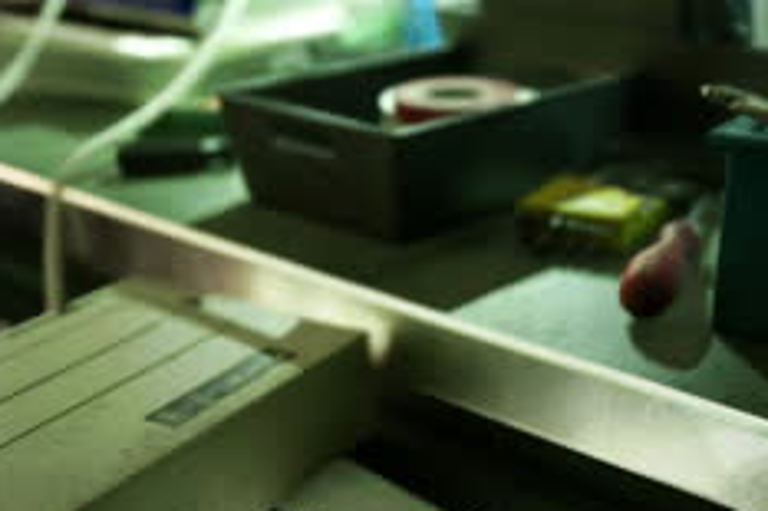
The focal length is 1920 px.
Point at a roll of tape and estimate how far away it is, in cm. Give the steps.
Pixel: (449, 97)
Edges: (380, 103), (529, 90)
Apparent size = sqrt((529 - 380)**2 + (103 - 90)**2) = 150 px
Real size ~ 9.0 cm
Depth = focal length * real size / apparent size = 1920 * 9.0 / 150 = 115.2 cm
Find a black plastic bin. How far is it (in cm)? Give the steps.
Pixel: (410, 163)
Edges: (235, 150), (618, 136)
Apparent size = sqrt((618 - 235)**2 + (150 - 136)**2) = 383 px
Real size ~ 22.0 cm
Depth = focal length * real size / apparent size = 1920 * 22.0 / 383 = 110.3 cm
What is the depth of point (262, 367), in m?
1.018
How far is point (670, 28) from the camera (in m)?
1.180
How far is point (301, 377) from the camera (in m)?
1.010
